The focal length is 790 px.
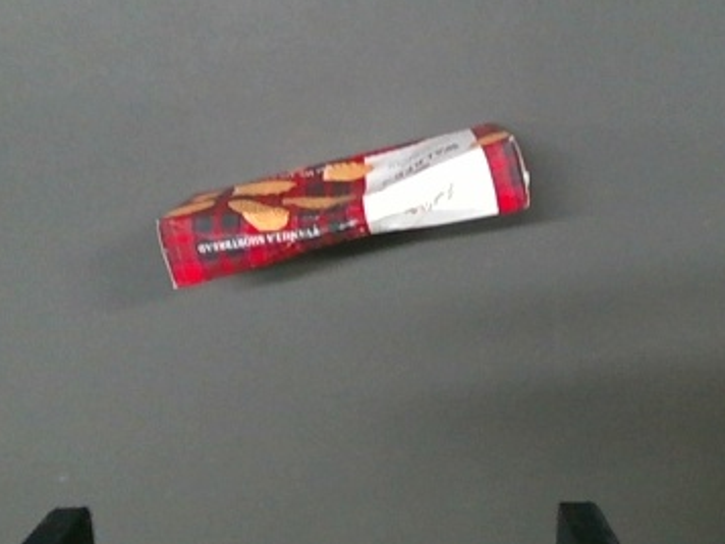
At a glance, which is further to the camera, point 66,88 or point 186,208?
point 66,88

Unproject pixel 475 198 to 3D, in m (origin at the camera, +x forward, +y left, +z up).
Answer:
(0.429, -0.062, 0.040)

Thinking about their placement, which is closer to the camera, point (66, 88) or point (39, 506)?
point (66, 88)

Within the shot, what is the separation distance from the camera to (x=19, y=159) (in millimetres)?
552

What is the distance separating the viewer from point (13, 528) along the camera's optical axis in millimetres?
616

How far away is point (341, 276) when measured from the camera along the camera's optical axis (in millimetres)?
558

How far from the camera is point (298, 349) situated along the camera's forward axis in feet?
1.875

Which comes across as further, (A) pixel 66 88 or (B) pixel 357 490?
(B) pixel 357 490

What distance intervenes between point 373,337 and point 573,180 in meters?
0.177

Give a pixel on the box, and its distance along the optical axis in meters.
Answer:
[343,202], 0.450 meters

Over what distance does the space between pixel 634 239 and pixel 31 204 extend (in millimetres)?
422

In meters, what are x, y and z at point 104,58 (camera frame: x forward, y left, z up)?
(0.534, 0.174, 0.145)

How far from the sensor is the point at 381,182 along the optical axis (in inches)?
18.44

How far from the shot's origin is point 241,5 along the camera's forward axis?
0.522 meters

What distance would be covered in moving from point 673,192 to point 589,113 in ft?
0.262

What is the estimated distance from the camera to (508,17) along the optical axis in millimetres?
515

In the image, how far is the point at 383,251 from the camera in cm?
55.3

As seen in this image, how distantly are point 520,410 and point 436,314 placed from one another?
0.310ft
